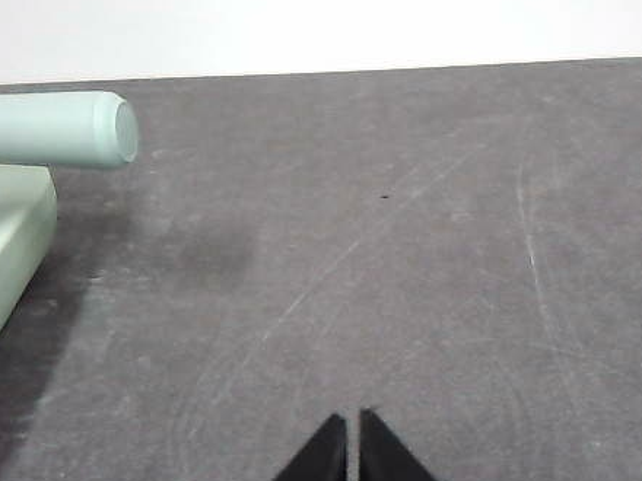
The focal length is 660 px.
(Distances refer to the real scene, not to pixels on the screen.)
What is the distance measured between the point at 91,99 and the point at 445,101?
406 millimetres

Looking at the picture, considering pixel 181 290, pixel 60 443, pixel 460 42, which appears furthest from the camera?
pixel 460 42

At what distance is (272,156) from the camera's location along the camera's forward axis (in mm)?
519

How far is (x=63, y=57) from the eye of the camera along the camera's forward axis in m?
0.691

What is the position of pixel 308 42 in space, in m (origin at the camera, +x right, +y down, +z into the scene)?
(-0.012, -0.201, 0.685)

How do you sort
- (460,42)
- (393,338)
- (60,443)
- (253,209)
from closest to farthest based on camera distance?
(60,443), (393,338), (253,209), (460,42)

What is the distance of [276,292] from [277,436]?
10.5cm

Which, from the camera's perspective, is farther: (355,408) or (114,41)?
(114,41)

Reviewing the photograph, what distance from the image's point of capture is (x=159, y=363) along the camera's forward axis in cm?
31.4

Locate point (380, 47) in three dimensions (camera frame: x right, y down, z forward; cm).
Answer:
(6.1, -19.8, 68.6)

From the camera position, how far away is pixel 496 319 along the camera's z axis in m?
0.332

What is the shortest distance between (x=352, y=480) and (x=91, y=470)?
0.104m

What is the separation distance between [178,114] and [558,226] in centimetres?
35.3

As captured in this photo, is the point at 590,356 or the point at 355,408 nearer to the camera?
the point at 355,408

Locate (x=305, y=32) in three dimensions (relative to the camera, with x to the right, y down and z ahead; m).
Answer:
(-0.015, -0.209, 0.680)

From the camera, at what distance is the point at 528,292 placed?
1.151 ft

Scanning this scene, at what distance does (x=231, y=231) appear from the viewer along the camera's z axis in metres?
0.421

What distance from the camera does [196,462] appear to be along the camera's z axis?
0.858 ft

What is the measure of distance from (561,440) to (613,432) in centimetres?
2.3

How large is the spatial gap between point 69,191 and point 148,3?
0.896 feet

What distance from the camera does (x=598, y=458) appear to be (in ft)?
0.831

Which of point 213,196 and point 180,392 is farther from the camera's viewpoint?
point 213,196

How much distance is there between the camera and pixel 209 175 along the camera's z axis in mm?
494
